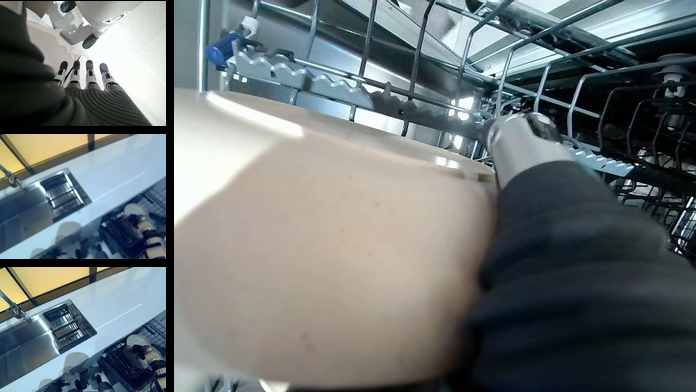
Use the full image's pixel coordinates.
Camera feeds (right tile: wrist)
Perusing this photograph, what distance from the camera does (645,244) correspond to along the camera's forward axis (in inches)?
1.88

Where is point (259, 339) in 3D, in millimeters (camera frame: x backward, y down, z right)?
(-54, 30, -37)

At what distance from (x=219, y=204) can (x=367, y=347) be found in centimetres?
4.5

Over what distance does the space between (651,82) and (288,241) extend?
29.6 centimetres

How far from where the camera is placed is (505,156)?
8.3 centimetres

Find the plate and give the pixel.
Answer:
(320,270)

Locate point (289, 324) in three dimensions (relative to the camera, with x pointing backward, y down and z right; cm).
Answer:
(-5.4, 2.7, -3.0)

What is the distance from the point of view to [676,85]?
0.196 meters

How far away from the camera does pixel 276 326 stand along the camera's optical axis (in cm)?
5.4

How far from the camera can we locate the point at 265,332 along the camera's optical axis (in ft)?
0.177

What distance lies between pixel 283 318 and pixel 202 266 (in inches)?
0.79

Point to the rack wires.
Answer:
(418, 91)

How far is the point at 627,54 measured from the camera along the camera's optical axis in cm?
20.6

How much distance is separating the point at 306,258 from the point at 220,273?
1.7 cm

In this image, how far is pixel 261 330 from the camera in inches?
2.12

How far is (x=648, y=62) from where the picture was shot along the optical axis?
8.05 inches
